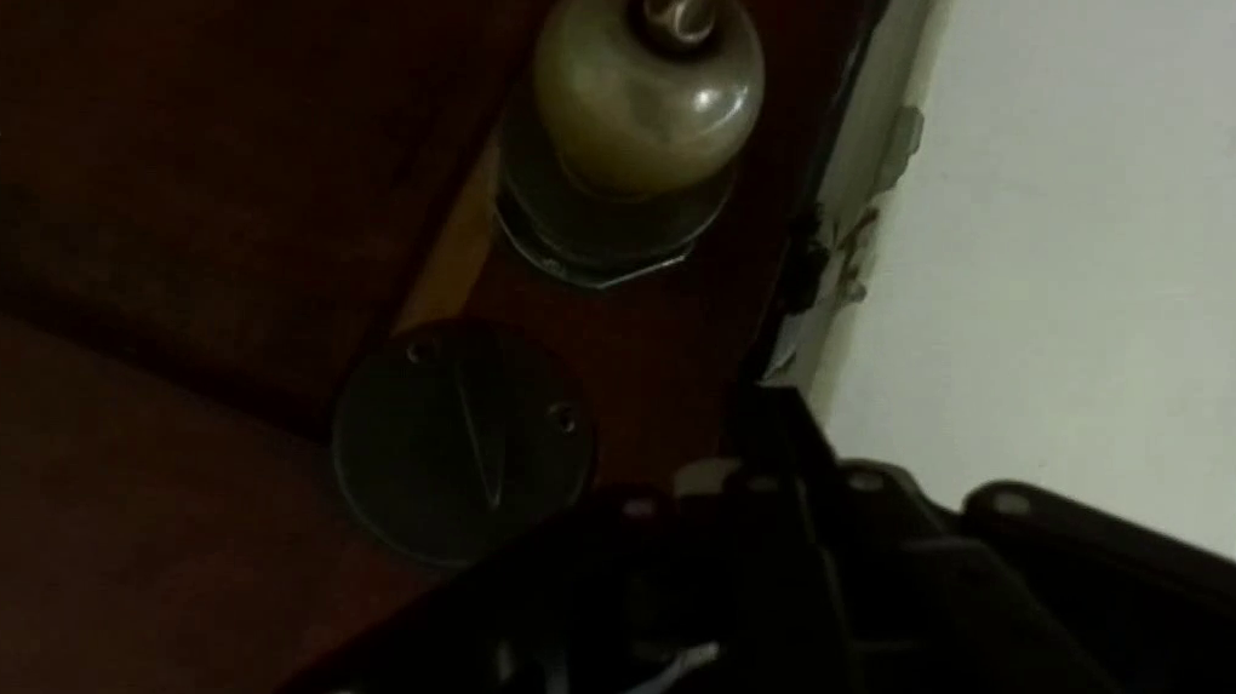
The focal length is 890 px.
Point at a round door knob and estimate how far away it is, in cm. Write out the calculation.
Pixel: (647, 58)
Edges: (536, 100), (760, 52)
Apparent size = √((760 - 536)² + (100 - 52)²) = 229 px
Actual size ≈ 5.0 cm
Depth = focal length · actual size / apparent size = 890 · 5.0 / 229 = 19.4 cm
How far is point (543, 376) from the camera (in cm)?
22.5
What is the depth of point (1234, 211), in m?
0.26
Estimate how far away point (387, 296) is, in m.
0.25
